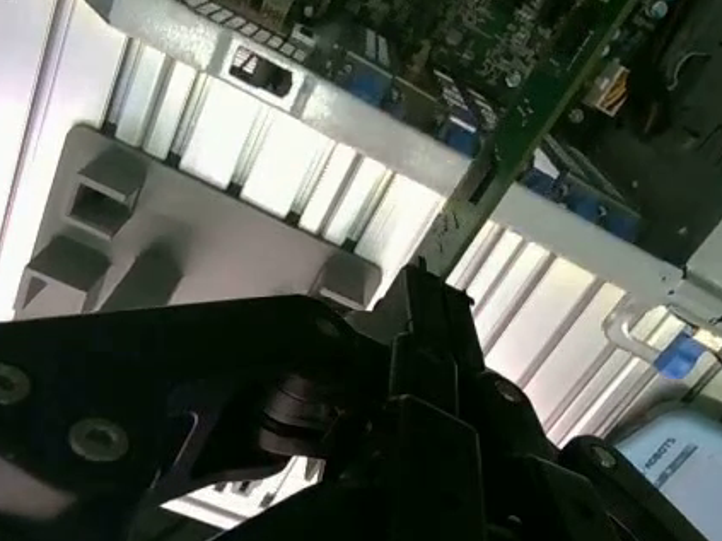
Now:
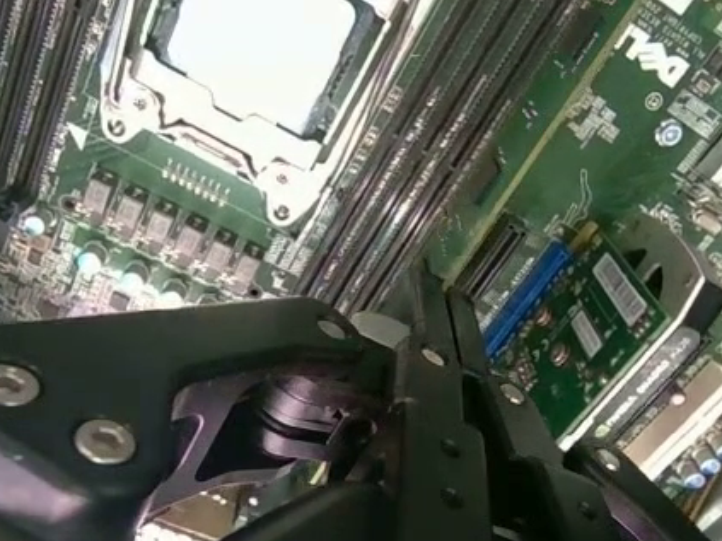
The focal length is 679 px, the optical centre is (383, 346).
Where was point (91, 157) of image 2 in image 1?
out of view
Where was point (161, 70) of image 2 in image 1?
out of view
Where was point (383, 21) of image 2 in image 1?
out of view
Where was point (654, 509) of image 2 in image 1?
on the gripper
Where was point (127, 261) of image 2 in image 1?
out of view
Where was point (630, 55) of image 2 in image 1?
out of view
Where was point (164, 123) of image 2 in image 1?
out of view
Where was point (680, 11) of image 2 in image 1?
out of view
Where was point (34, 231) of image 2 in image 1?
out of view
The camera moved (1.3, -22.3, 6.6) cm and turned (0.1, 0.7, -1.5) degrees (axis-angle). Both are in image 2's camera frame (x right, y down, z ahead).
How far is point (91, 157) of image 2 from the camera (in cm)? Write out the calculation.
In image 1: out of view, so can't triangulate
Depth ≈ 21.2 cm
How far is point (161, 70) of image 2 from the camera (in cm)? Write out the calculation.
In image 1: out of view, so can't triangulate
Depth ≈ 19.2 cm
